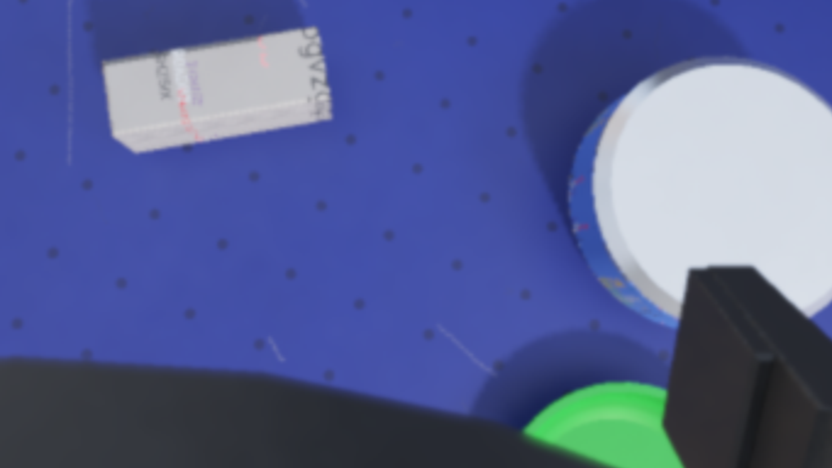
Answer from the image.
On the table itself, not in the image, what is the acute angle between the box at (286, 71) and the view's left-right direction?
11 deg
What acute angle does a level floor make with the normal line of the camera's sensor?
83 deg
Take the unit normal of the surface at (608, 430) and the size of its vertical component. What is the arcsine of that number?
88 deg
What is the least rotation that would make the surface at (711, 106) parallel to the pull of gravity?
90 deg
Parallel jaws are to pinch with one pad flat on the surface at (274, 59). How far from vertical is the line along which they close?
0 deg
